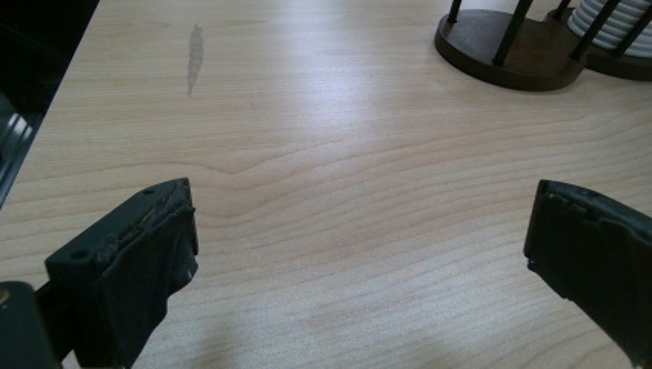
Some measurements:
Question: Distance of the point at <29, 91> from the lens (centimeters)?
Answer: Estimated at 106.1cm.

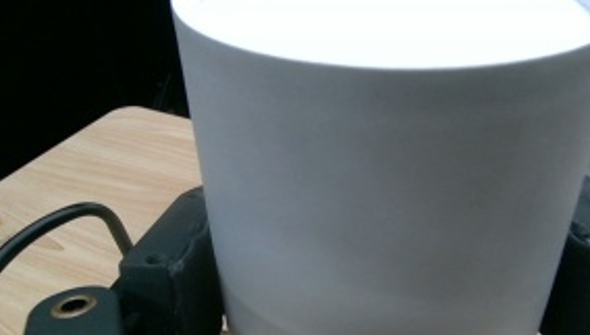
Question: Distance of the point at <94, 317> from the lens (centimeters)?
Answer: Estimated at 6.2cm.

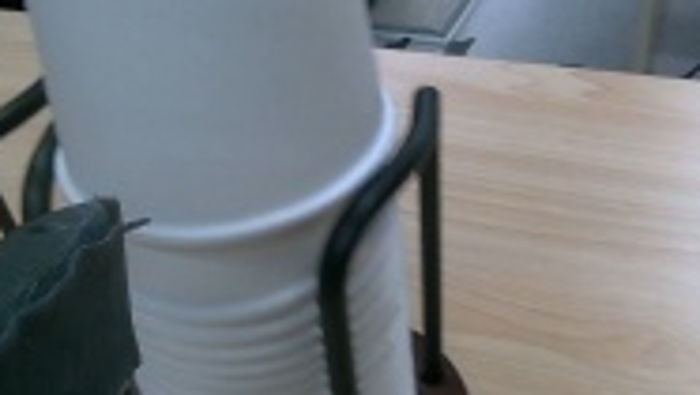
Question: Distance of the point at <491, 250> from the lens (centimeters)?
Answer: Estimated at 33.4cm.

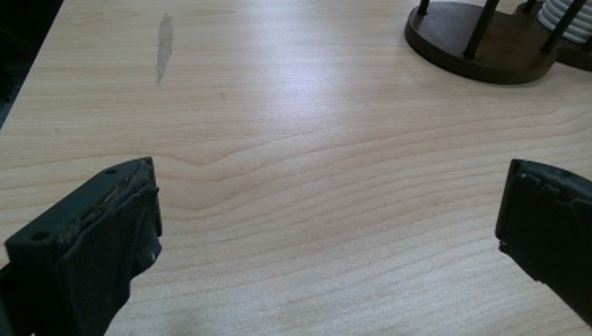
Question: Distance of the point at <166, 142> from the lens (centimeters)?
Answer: Estimated at 16.4cm.

